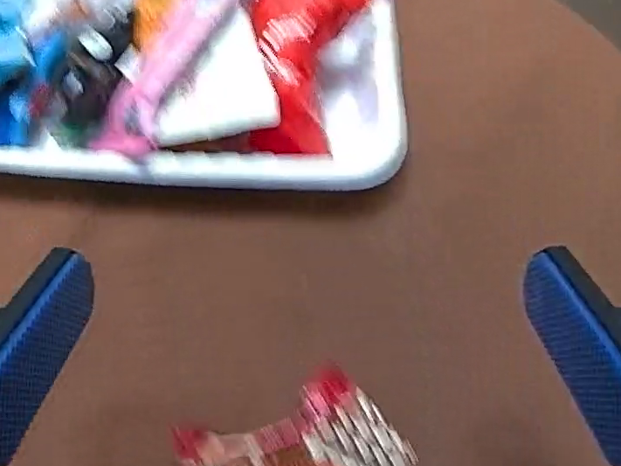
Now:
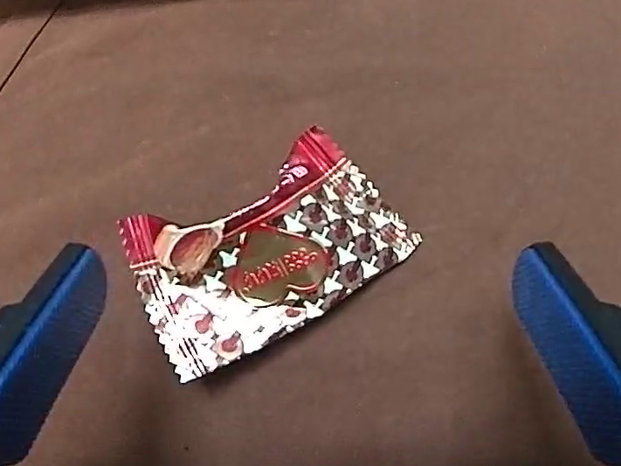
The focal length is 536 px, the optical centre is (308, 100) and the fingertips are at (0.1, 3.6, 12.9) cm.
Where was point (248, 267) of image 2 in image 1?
out of view
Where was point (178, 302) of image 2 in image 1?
out of view
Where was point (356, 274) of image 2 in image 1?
out of view
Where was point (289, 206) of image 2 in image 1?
[309, 428]
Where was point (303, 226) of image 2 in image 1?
[320, 446]
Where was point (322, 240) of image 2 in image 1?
[335, 458]
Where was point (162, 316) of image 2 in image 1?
out of view
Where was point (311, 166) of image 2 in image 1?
[330, 395]
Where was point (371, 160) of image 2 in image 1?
[383, 391]
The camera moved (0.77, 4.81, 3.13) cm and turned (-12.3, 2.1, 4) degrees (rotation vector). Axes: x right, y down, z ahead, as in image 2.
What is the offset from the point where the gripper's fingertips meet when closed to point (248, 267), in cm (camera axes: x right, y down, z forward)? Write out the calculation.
Match in image 1: out of view, so can't triangulate
Estimated depth ≈ 14.1 cm
Right of the camera ≈ -1.6 cm
Down from the camera ≈ 4.6 cm
From the fingertips = (right, down, depth) − fingertips = (-1.6, 4.6, 14.1) − (0.1, 3.6, 12.9) = (-1.7, 1.0, 1.2) cm
Between the fingers? maybe
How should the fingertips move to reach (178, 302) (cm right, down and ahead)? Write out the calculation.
Match in image 1: out of view, so can't triangulate
Estimated depth ≈ 13.3 cm
Right of the camera ≈ -3.5 cm
Down from the camera ≈ 5.4 cm
From the fingertips = (right, down, depth) − fingertips = (-3.5, 5.4, 13.3) − (0.1, 3.6, 12.9) = (-3.6, 1.8, 0.4) cm
Between the fingers? maybe
